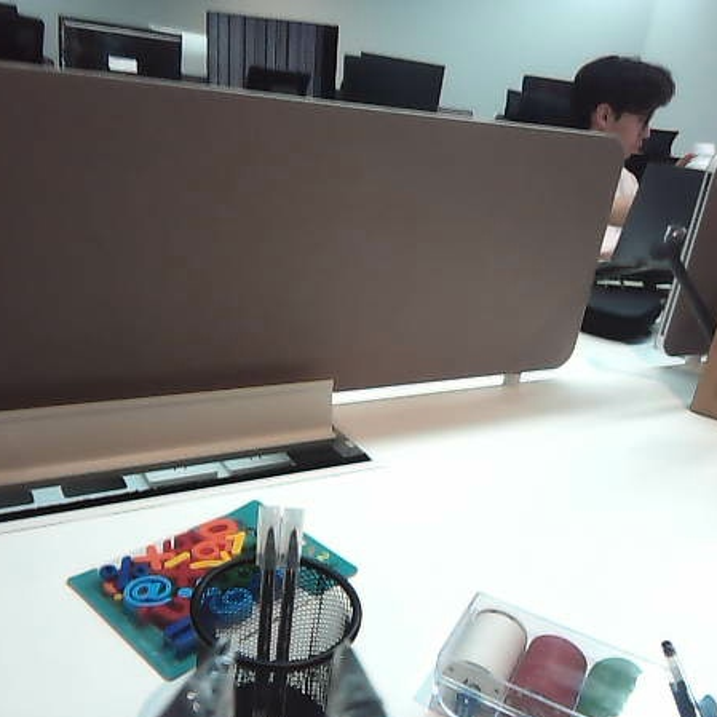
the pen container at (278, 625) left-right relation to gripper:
left
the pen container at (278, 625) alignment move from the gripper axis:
left by 3.5 cm and down by 23.7 cm
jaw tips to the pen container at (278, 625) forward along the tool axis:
22.8 cm
